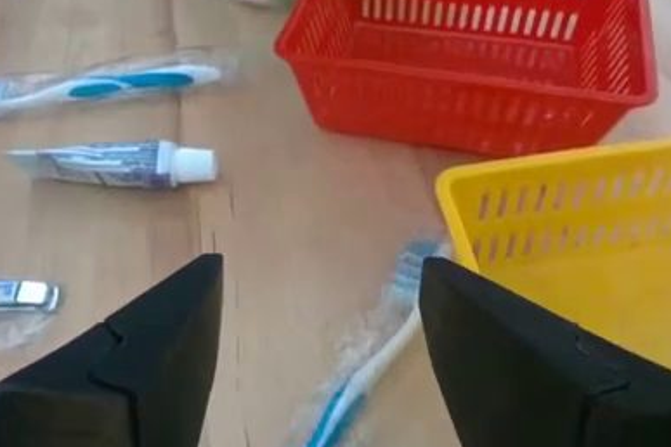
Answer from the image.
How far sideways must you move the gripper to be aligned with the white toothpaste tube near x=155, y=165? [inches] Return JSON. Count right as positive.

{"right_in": -2.8}

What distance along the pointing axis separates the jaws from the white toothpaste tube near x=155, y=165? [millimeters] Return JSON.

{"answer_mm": 155}

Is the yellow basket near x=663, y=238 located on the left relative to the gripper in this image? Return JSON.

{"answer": false}

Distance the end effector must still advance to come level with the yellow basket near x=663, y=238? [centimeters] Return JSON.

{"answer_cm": 10.7}

